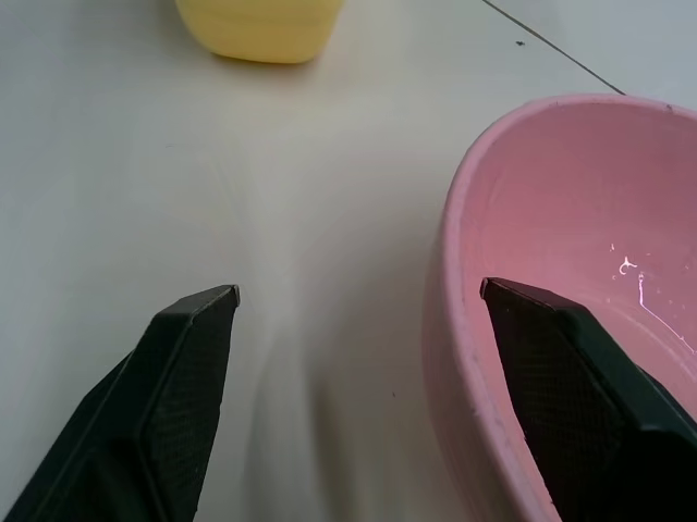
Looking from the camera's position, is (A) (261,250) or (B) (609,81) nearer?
(A) (261,250)

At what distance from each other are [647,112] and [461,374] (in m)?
0.104

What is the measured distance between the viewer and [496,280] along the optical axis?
9.8 cm

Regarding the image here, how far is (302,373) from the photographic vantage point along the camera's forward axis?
125 millimetres

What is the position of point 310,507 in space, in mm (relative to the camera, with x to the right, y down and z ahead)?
(-8, 63, 109)

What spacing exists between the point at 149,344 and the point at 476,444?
5.5cm

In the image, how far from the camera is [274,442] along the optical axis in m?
0.115

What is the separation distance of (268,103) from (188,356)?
0.134m

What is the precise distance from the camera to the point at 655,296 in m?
0.153

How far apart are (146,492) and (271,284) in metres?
0.083

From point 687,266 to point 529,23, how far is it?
7.34 inches

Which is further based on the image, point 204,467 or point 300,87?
point 300,87

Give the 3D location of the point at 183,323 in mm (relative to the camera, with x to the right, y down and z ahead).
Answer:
(-27, 11, 72)

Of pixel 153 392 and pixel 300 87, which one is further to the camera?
pixel 300 87

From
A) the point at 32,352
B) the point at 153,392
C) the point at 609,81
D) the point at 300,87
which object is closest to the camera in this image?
the point at 153,392

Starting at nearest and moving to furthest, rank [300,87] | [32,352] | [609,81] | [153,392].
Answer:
[153,392], [32,352], [300,87], [609,81]

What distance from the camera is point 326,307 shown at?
137mm

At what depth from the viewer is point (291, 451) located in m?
0.115

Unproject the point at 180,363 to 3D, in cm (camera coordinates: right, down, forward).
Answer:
(-2.5, 1.6, 6.7)

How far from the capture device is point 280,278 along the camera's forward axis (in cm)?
14.0

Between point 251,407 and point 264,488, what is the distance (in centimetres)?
2.1

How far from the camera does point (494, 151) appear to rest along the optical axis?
9.8cm

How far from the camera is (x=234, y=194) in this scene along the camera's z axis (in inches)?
6.03
